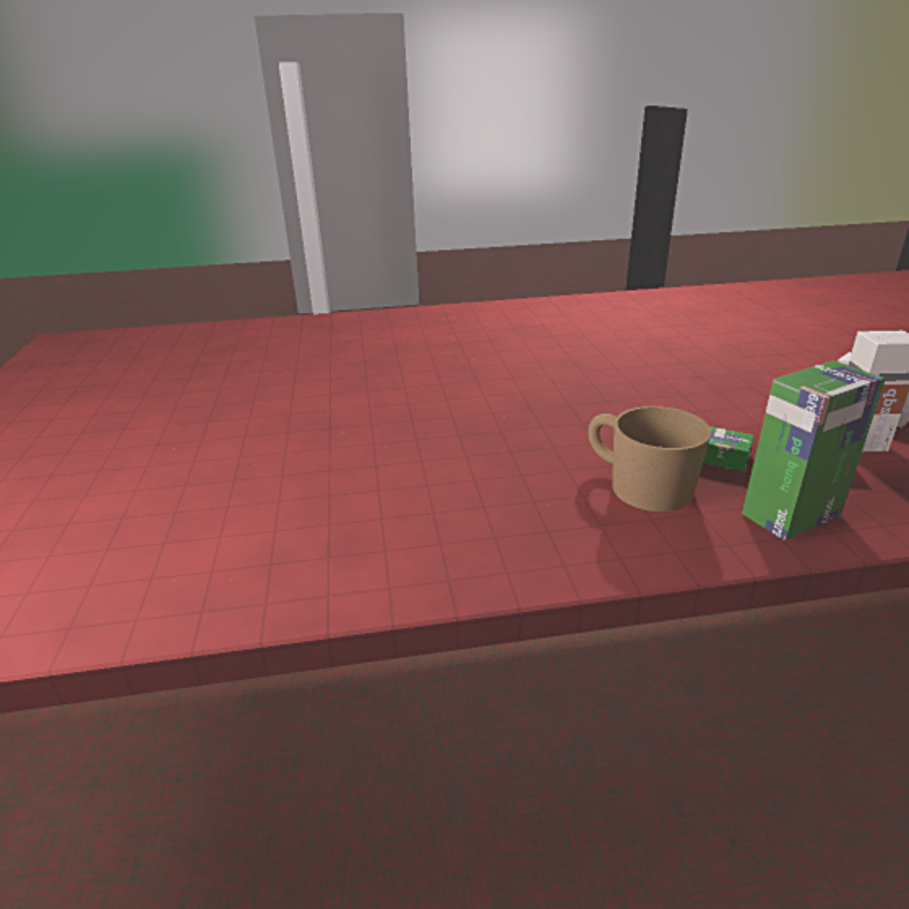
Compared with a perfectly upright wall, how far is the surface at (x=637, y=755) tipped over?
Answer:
90°
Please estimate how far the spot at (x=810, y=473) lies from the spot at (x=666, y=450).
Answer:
0.097 m
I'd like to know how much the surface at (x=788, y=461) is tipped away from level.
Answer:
90°
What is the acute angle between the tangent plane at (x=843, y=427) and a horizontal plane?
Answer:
90°
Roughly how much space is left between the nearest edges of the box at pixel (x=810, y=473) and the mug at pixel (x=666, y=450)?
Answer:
0.034 m
